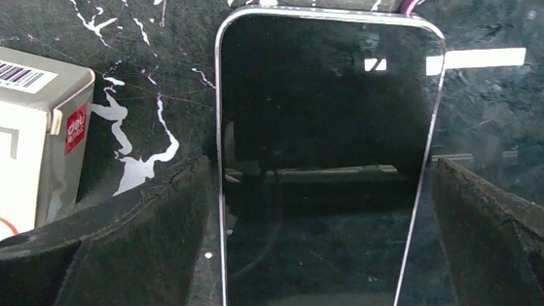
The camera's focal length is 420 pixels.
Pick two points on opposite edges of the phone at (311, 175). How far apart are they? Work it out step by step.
Actual size ~ 7.1 cm
Endpoints: (221, 175), (421, 175)
Size in the image = 421 - 221 = 200 px
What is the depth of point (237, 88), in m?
0.131
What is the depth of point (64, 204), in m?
0.130
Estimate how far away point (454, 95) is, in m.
0.147
